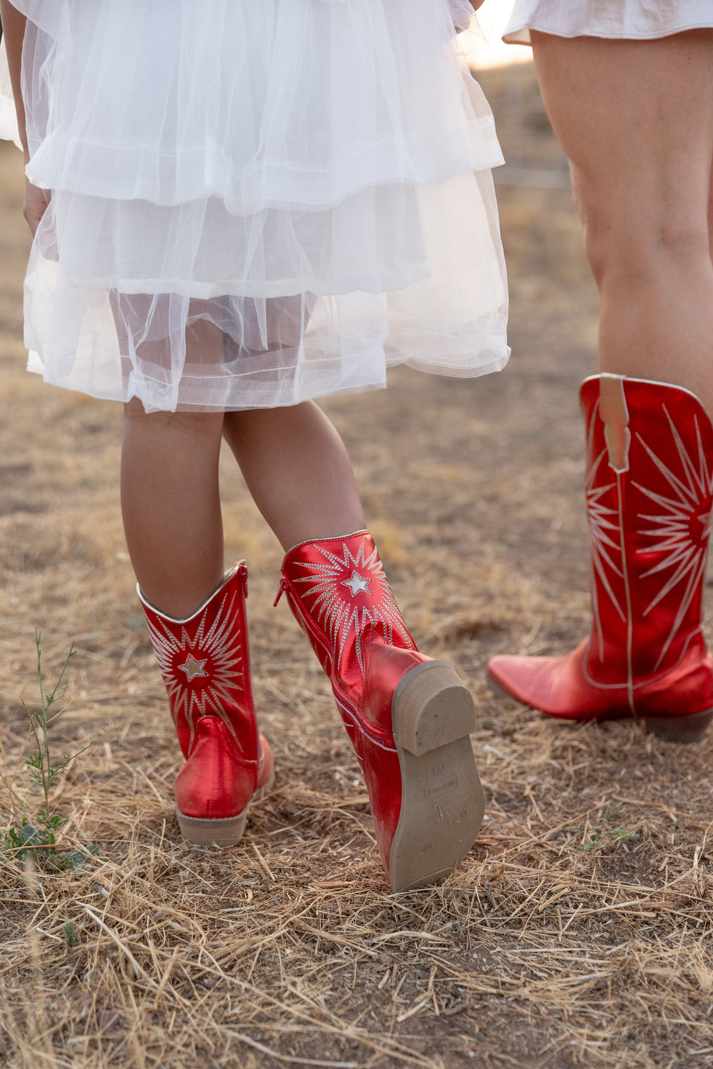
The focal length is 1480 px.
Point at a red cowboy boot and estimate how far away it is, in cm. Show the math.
Position in the image: (390, 708)
Endpoints: (326, 541), (451, 872)
Span in the image = sqrt((451 - 326)**2 + (872 - 541)**2) = 354 px
Actual span ~ 26.7 cm
Depth = focal length * actual span / span in the image = 1480 * 26.7 / 354 = 111.6 cm
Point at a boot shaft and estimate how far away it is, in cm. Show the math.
Position in the image: (210, 666)
Endpoints: (233, 565), (243, 760)
Span in the image = sqrt((243 - 233)**2 + (760 - 565)**2) = 195 px
Actual span ~ 16.5 cm
Depth = focal length * actual span / span in the image = 1480 * 16.5 / 195 = 125.2 cm
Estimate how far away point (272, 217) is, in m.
1.077
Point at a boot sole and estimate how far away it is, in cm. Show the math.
Position in the image: (434, 776)
Endpoints: (430, 883), (436, 660)
Span in the image = sqrt((436 - 430)**2 + (883 - 660)**2) = 223 px
Actual span ~ 16.6 cm
Depth = focal length * actual span / span in the image = 1480 * 16.6 / 223 = 110.2 cm
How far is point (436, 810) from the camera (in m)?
1.104
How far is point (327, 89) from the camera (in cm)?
107.6
